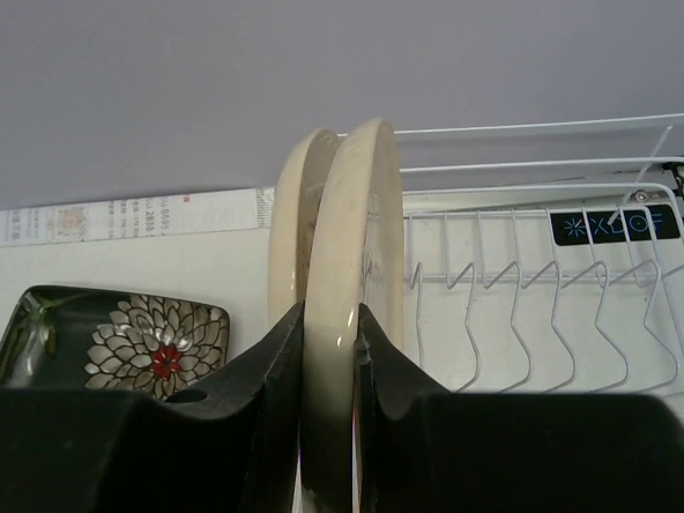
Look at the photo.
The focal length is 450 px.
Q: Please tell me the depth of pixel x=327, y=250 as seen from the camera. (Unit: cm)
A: 12.8
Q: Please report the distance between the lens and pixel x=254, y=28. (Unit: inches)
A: 11.0
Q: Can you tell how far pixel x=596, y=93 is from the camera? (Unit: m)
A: 0.340
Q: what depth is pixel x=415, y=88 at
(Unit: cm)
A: 33.3
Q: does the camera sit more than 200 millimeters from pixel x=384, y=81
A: Yes.
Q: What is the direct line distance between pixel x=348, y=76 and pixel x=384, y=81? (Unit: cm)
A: 2.6
